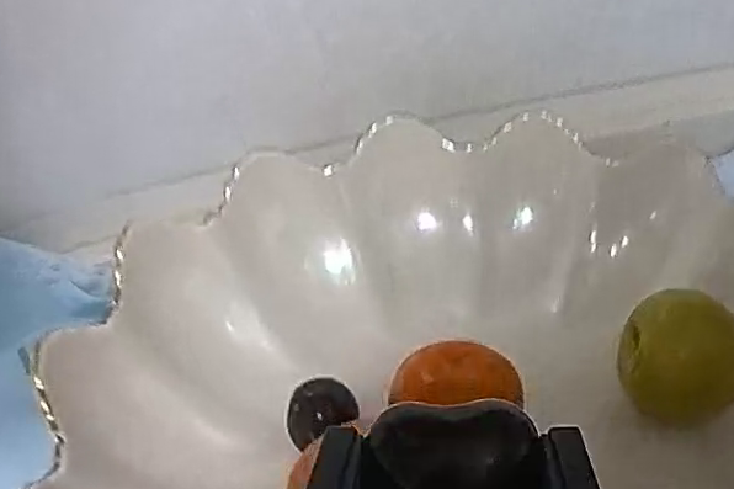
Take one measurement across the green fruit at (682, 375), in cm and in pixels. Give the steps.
True span: about 4.8 cm
Endpoints: (682, 288), (682, 424)
Apparent span = 424 - 288 = 136 px
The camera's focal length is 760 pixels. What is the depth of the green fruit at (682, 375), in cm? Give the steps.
Depth = focal length * true span / apparent span = 760 * 4.8 / 136 = 26.8 cm
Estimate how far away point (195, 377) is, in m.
0.262
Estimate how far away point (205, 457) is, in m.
0.246
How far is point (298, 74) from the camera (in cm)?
30.8
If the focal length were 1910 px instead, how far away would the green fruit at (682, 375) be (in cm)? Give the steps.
Depth = focal length * true span / apparent span = 1910 * 4.8 / 136 = 67.4 cm
